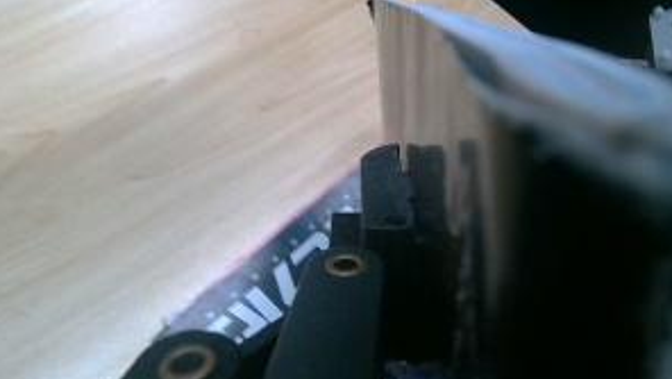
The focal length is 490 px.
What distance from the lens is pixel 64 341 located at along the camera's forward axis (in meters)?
0.23

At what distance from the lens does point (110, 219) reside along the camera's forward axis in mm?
266

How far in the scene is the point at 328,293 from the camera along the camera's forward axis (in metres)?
0.07

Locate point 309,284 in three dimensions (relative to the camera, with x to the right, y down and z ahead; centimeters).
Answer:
(-0.4, 1.3, 7.0)

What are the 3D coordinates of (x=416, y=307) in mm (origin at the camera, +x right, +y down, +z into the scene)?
(14, 21, 88)

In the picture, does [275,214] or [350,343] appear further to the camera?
[275,214]

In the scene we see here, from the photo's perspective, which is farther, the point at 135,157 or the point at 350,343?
the point at 135,157

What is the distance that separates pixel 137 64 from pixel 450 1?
0.950ft

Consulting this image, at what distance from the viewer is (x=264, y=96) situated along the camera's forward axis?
334 mm

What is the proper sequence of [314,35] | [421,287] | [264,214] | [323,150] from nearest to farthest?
[421,287], [264,214], [323,150], [314,35]

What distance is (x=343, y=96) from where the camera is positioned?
354 mm

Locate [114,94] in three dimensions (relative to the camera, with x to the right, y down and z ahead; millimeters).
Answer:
(-135, -58, 303)

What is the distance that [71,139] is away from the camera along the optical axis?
281mm

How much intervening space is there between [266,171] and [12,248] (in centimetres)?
13.5

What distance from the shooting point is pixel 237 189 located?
29.4 centimetres

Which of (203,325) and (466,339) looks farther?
(203,325)

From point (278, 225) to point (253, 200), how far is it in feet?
0.07

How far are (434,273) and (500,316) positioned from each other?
0.02 metres

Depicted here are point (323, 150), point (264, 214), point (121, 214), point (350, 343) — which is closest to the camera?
point (350, 343)

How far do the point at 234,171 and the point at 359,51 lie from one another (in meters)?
0.15

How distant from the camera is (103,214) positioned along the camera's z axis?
0.27m

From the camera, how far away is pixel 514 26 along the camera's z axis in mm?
462

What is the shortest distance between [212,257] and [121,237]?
4.7 centimetres
